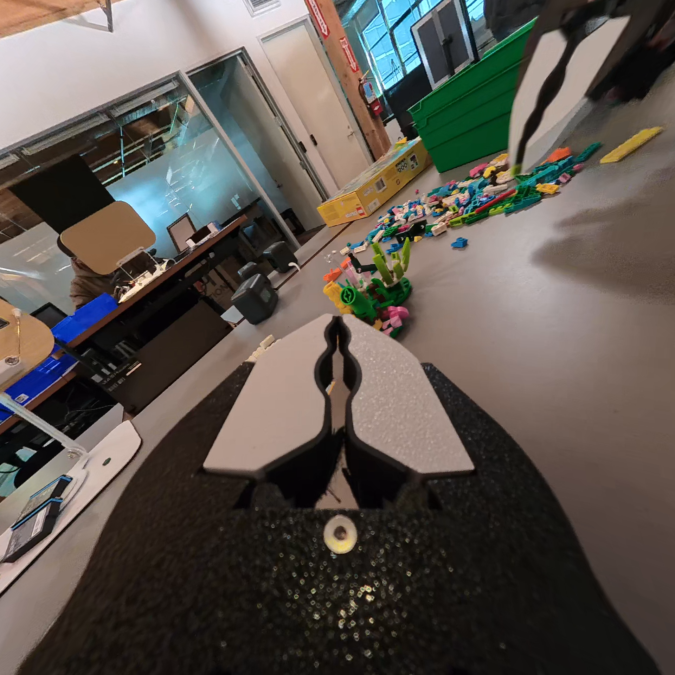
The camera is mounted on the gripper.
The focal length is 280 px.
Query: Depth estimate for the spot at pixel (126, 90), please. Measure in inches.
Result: 118 in.
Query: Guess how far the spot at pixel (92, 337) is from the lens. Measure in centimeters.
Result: 143 cm.
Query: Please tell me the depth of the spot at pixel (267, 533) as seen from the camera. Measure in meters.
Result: 0.05 m.
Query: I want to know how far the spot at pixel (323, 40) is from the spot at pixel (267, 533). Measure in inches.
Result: 170 in.
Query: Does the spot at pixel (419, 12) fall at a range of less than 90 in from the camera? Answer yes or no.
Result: No.
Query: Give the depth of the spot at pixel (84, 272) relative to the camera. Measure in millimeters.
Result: 1835 mm.
